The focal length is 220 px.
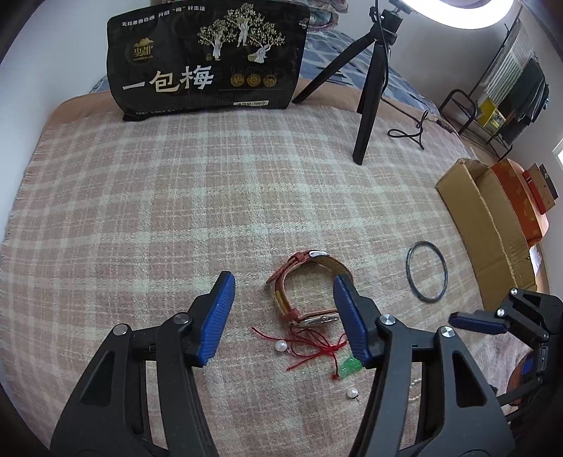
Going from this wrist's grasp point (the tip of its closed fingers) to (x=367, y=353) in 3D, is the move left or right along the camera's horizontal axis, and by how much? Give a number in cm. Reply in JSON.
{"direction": "right", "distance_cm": 3.1}

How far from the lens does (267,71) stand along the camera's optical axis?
214mm

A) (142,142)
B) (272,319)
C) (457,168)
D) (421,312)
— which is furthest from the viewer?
(457,168)

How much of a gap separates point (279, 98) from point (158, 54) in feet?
0.539

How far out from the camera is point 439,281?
19.1 cm

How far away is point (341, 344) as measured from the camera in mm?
142

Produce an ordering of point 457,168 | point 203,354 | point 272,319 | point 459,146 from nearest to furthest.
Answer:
1. point 203,354
2. point 272,319
3. point 457,168
4. point 459,146

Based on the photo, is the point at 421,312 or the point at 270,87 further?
the point at 270,87

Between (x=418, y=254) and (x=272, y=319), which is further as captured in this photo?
(x=418, y=254)

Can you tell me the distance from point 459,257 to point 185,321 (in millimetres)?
307

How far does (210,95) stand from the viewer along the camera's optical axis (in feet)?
0.707

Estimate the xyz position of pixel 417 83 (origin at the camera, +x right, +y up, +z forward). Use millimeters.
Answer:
(1186, 1219, 1332)

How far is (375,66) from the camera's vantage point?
183 millimetres

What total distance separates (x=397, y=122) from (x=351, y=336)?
15.72 inches

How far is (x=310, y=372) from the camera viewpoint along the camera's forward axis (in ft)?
0.425

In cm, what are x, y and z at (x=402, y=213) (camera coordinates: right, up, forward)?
(13.9, 1.0, 22.3)

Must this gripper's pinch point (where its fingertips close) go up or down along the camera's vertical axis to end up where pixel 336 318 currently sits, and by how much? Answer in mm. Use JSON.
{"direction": "down", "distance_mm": 33}

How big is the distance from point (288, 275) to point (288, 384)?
0.277 feet

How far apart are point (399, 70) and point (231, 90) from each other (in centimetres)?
179.4

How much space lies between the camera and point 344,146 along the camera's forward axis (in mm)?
257

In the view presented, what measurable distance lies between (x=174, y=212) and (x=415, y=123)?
0.470m

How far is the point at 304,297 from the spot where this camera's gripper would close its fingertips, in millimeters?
39

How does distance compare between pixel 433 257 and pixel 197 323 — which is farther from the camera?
pixel 433 257

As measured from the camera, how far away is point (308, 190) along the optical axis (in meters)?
0.207

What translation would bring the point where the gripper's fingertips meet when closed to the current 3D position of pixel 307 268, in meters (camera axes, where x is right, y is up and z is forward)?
(0.020, -0.002, 0.038)

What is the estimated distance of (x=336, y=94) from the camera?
32.7cm

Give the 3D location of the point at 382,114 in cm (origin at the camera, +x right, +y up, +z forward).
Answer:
(18.6, 19.9, 33.5)
